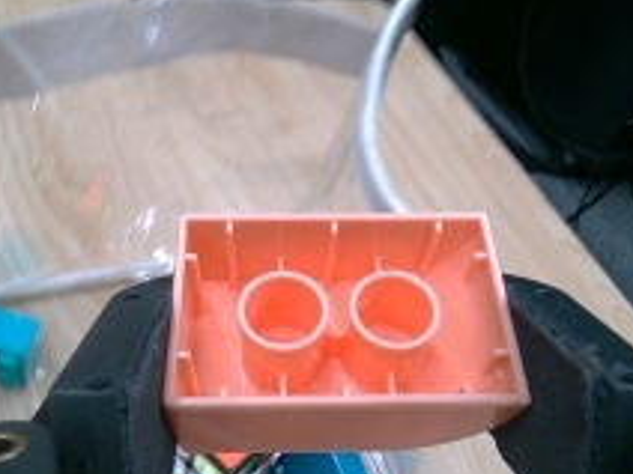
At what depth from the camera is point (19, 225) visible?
354 mm

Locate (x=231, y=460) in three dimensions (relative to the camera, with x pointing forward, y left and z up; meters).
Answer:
(0.241, 0.033, -0.085)

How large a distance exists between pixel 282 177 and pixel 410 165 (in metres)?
0.108

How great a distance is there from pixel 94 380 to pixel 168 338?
16mm

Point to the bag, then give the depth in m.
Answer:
[97, 144], 0.413 m

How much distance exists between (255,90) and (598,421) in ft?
1.494

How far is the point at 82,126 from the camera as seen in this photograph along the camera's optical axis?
0.419 metres

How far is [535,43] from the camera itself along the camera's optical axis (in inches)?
64.34

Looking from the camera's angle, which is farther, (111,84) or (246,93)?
(246,93)

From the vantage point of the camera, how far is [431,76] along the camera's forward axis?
0.589 metres

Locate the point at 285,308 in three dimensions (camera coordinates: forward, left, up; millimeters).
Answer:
(92, 5, -10)

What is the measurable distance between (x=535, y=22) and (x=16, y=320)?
5.192 ft

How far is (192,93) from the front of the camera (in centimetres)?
47.4

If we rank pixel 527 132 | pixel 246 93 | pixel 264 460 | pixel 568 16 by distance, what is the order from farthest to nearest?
pixel 527 132
pixel 568 16
pixel 246 93
pixel 264 460

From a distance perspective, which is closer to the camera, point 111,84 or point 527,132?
point 111,84

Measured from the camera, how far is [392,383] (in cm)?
8.9

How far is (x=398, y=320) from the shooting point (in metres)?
0.095

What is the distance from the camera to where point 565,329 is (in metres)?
0.081
